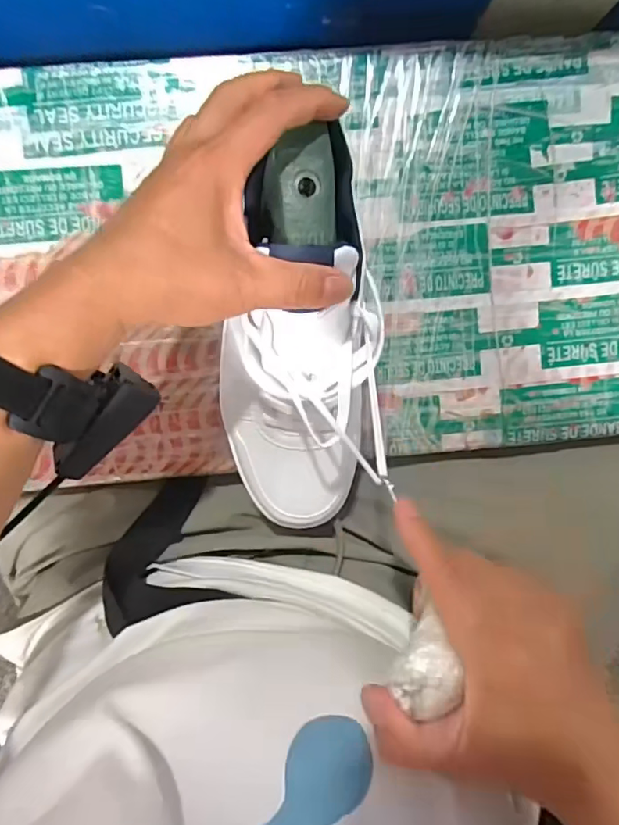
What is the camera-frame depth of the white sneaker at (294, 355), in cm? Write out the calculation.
Opposite edges: (289, 130), (310, 527)
Physical size parallel to the image plane ≈ 25.6 cm
Apparent size = sqrt((310 - 289)^2 + (527 - 130)^2) = 398 px
Focal length ≈ 550 px
Distance = focal length * physical size / apparent size = 550 * 25.6 / 398 = 35.4 cm
